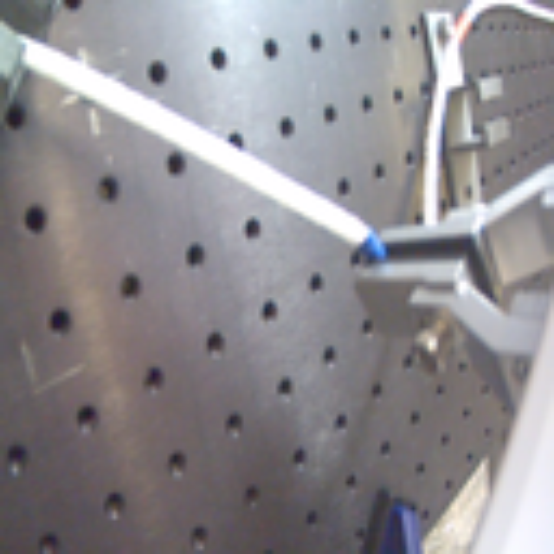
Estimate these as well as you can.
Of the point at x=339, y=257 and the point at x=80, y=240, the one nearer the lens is the point at x=80, y=240.
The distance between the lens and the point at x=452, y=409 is 25.0 cm.
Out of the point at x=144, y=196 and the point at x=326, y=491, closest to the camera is the point at x=144, y=196.
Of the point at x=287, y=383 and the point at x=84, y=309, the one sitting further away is the point at x=287, y=383.
